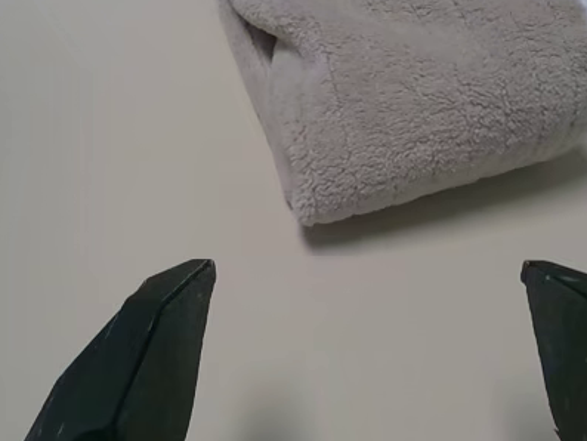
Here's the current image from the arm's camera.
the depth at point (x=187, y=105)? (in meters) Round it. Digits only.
0.23
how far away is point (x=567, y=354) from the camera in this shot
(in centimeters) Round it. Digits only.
10
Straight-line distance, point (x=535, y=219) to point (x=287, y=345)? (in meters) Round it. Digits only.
0.10
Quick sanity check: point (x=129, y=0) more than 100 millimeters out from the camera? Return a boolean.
True
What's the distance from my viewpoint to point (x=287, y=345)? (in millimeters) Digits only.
170
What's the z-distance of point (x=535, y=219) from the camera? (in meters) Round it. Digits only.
0.20
